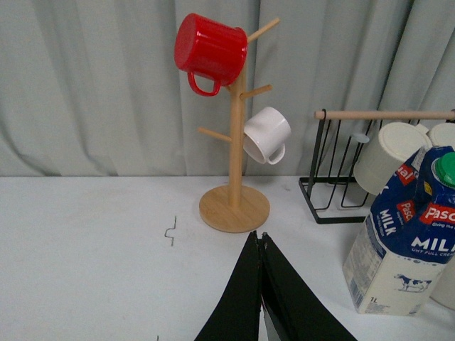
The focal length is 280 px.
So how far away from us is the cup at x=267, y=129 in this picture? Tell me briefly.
From where the picture was taken, the cup at x=267, y=129 is about 438 mm away.
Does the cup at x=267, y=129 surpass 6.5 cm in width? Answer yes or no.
Yes
